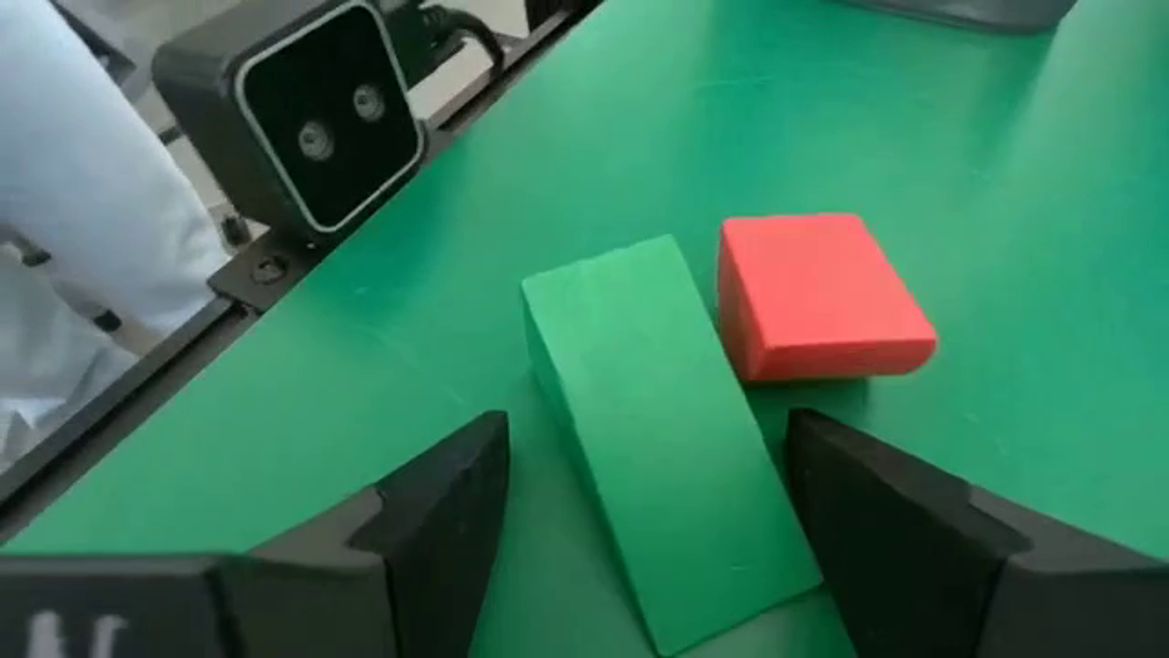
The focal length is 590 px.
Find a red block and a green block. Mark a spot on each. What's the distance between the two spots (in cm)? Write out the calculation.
Red block: pixel (817, 298), depth ≈ 10.3 cm
Green block: pixel (662, 439), depth ≈ 9.6 cm
Difference across the image ≈ 3.6 cm
Depth difference = 10.3 − 9.6 = 0.7 cm
Straight-line distance = √(difference across the image² + depth difference²) = √(3.6² + 0.7²) = 3.7 cm
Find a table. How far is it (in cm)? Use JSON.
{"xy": [1023, 218], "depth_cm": 14.9}
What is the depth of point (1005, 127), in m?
0.172
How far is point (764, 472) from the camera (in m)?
0.096
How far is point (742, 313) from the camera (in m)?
0.109
